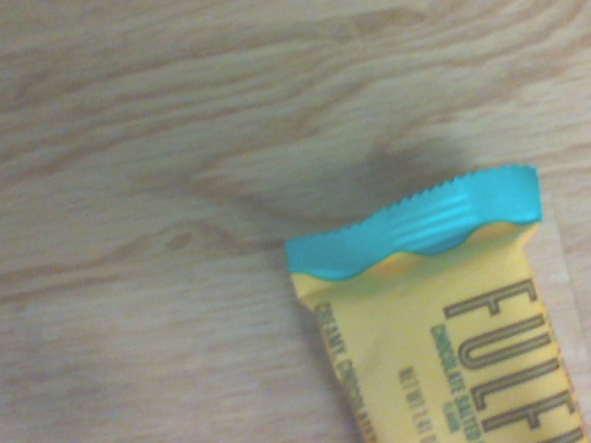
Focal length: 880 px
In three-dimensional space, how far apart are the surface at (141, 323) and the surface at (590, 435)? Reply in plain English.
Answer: Estimated: 0.097 m.
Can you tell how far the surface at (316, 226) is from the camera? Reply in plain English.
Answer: It's roughly 0.190 m from the lens.
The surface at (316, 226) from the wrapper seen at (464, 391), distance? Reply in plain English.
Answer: Estimated: 0.048 m.
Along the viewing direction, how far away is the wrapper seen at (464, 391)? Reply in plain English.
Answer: Somewhere near 0.166 m.
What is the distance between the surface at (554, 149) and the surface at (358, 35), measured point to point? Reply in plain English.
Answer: approx 0.050 m
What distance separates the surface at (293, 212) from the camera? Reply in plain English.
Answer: Close to 0.190 m.
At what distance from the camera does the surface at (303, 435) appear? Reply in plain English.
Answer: Looks like 0.184 m.
